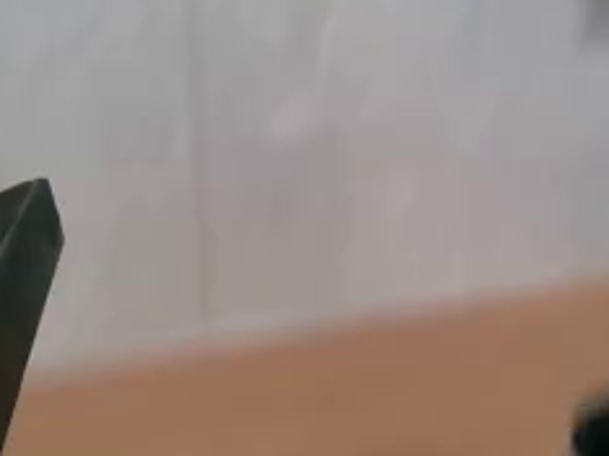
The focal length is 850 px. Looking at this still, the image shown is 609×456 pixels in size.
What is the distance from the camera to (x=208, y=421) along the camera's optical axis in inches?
29.82

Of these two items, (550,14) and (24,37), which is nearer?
(24,37)

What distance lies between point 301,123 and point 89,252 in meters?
0.253

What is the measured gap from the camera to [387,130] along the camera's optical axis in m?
0.908

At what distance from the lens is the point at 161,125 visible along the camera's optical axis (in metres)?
0.821

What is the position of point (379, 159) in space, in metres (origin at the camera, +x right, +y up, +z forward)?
(0.081, 0.074, 0.923)

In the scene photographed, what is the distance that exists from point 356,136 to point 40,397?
41.0cm

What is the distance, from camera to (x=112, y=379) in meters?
0.805

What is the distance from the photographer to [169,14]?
0.774 metres

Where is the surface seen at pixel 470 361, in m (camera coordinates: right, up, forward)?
(0.169, -0.137, 0.864)

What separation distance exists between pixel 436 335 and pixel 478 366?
6.6cm

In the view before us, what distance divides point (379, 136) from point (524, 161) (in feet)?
0.651

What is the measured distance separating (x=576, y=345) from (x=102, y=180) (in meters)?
0.528

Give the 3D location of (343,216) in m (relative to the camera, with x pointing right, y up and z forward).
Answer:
(0.043, 0.013, 0.942)

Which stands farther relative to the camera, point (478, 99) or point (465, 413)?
point (478, 99)

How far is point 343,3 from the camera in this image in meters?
0.826

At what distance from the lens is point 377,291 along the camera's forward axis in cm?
100.2

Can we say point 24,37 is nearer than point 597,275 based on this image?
Yes

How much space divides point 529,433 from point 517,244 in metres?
0.337

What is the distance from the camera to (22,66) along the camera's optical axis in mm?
751

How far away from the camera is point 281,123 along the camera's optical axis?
2.831 ft
